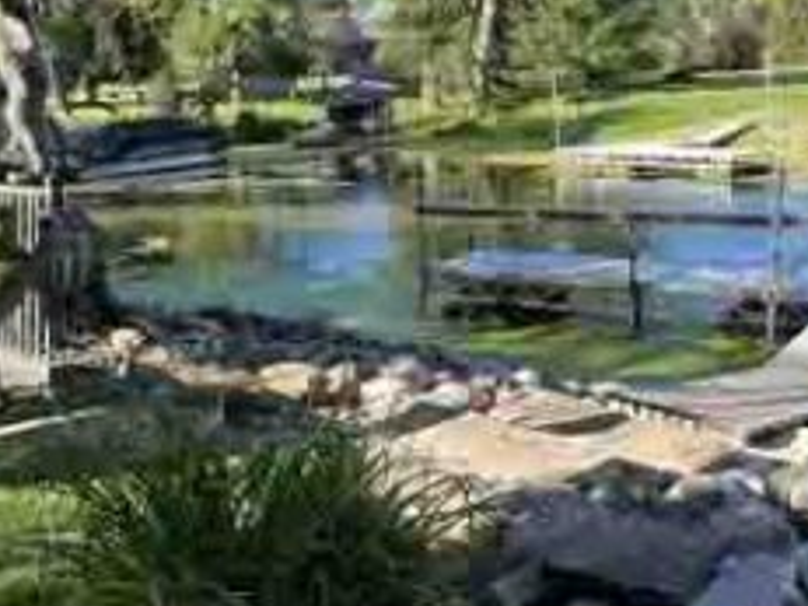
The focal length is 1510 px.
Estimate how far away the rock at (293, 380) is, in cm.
720.5
